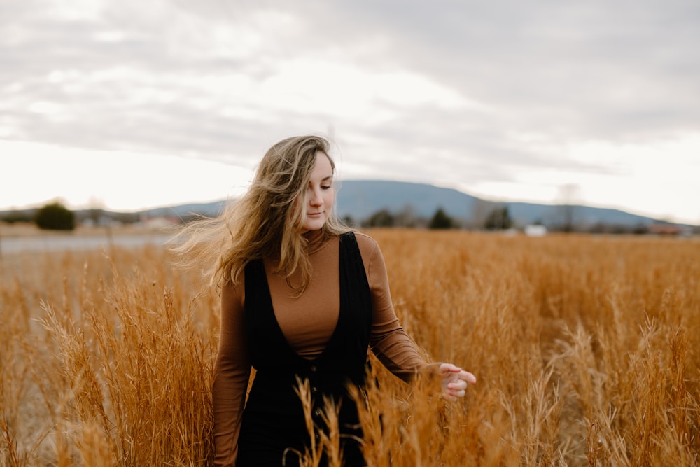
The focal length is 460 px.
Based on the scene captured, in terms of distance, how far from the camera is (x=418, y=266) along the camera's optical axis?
148 inches

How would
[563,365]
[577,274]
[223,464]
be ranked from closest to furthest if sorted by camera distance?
1. [223,464]
2. [563,365]
3. [577,274]

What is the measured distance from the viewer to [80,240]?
778 inches

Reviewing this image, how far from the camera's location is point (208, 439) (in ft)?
5.84

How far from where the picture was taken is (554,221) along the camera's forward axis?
67375mm

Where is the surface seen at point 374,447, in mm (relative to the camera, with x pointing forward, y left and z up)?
(1035, -56, -485)

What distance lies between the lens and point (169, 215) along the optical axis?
75.0 meters

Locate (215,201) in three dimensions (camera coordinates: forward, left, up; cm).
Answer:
(247, 73, 17)

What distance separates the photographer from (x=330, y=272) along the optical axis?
67.8 inches

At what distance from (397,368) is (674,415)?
44.7 inches

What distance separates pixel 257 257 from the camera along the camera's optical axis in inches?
68.2

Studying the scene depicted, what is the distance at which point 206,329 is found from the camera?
261 cm

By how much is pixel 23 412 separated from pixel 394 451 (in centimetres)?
300

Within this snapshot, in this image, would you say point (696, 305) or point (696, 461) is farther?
point (696, 305)

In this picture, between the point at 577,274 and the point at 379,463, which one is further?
the point at 577,274

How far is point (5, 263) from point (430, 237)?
1015 cm

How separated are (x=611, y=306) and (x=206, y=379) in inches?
116

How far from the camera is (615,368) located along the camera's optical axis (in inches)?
97.1

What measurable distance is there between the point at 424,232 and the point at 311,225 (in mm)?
15351

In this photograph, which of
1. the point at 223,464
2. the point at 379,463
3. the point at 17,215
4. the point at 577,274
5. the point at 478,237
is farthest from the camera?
the point at 17,215

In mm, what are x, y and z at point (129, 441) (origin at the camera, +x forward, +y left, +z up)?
(1617, 782, -738)

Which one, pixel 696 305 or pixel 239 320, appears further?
pixel 696 305

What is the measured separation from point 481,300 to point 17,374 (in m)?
2.88
